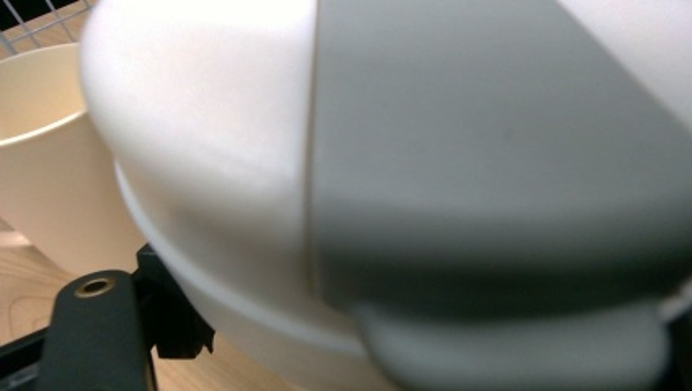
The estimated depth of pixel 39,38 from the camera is 40.8 cm.
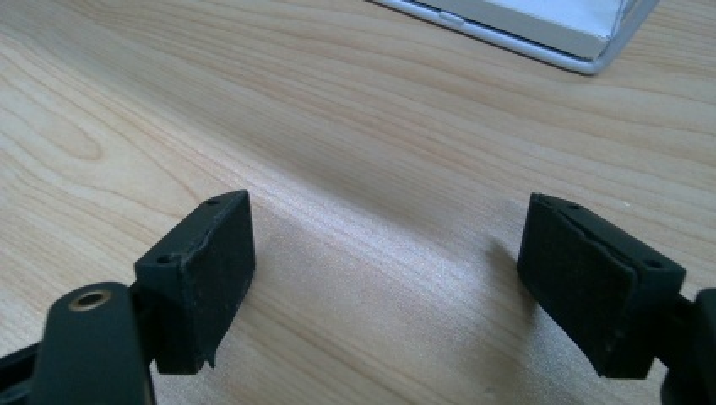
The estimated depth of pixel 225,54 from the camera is 14.3 cm.
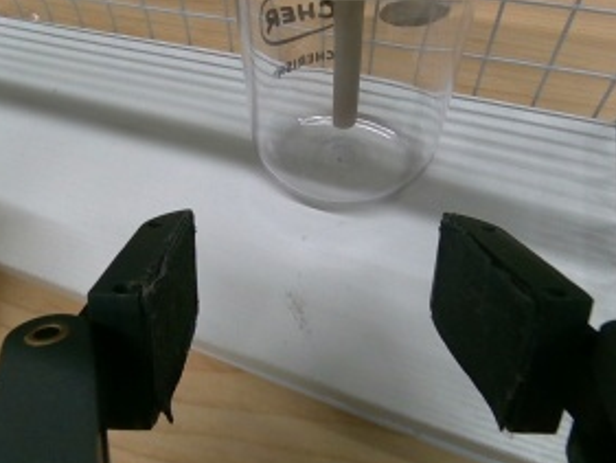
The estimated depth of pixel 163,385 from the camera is 7.8 cm.
